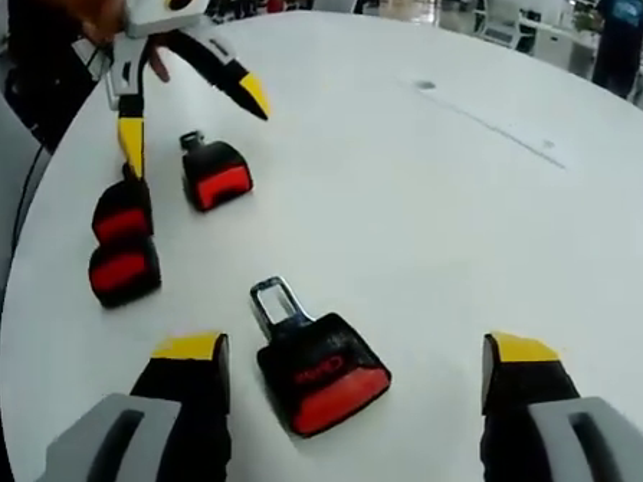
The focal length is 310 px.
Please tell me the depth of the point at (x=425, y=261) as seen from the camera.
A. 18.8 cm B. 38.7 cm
A. 18.8 cm
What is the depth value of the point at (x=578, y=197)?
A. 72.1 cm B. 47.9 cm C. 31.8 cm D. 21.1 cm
D. 21.1 cm
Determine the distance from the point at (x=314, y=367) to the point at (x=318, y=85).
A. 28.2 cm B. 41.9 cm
B. 41.9 cm
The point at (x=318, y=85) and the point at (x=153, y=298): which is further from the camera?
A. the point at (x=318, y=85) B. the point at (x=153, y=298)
A. the point at (x=318, y=85)
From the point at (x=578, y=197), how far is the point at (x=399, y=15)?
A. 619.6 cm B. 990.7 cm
A. 619.6 cm
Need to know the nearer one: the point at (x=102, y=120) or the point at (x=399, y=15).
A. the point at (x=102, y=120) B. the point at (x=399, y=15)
A. the point at (x=102, y=120)
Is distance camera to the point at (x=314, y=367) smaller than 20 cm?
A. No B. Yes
B. Yes
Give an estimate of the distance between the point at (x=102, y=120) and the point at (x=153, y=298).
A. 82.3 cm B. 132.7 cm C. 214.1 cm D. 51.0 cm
D. 51.0 cm
